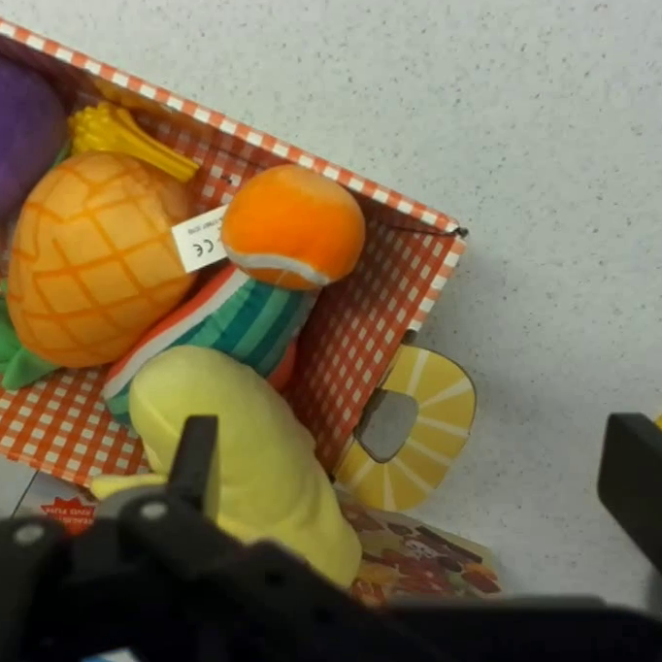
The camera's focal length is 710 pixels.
* **pineapple plush position in the image:** (95, 262)
* **pixel of the banana plush toy:** (265, 466)
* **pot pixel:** No pot visible
* **pixel of the orange plush:** (294, 223)
